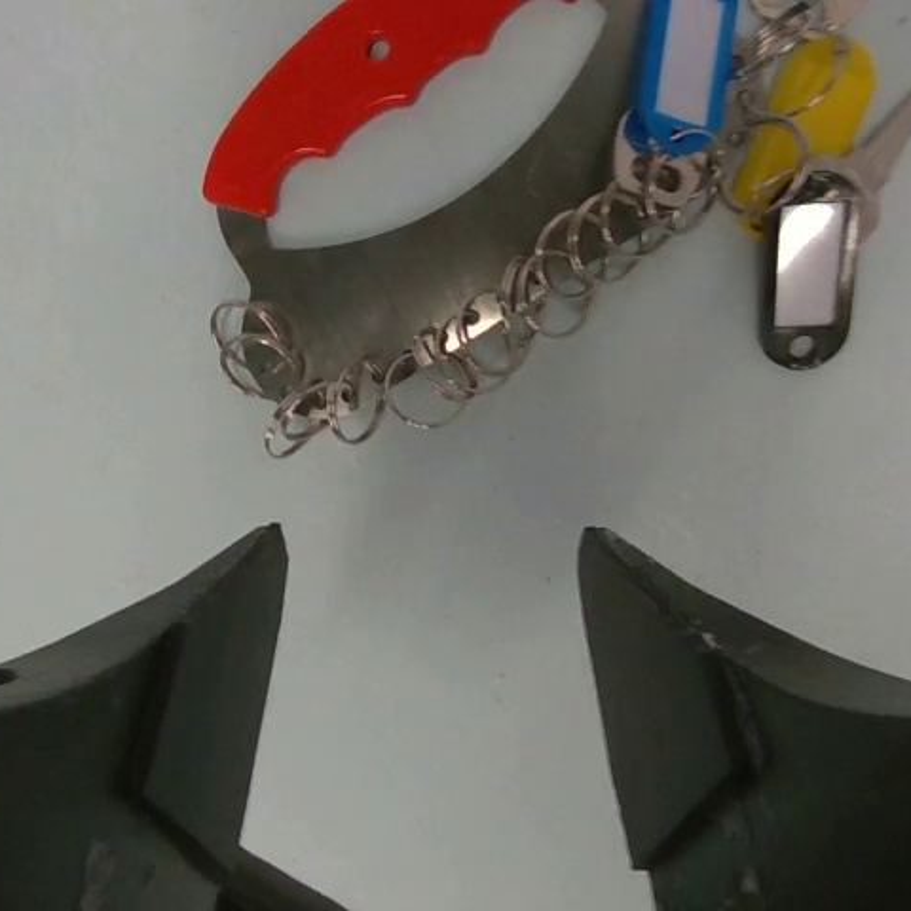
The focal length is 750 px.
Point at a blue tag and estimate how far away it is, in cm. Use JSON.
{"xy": [680, 103], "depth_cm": 17.7}
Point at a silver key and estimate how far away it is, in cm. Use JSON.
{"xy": [870, 166], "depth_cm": 18.2}
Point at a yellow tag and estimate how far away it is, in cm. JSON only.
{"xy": [832, 124], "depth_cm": 18.1}
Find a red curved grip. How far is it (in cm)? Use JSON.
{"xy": [334, 84], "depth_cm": 19.2}
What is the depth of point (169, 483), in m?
0.221
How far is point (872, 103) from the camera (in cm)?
18.0
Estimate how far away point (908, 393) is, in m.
0.190
